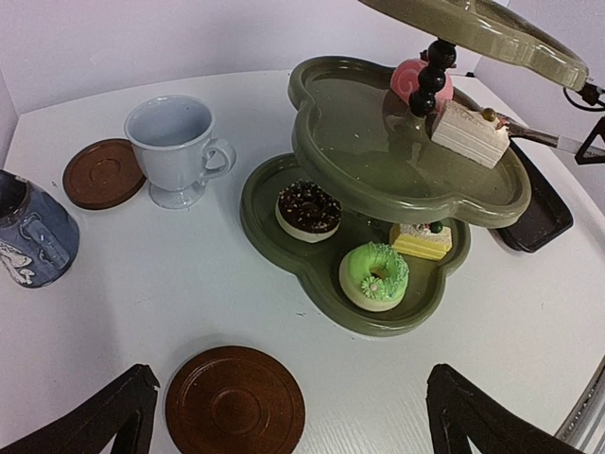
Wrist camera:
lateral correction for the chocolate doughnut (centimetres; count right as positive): 1.5
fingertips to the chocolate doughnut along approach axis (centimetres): 23.1
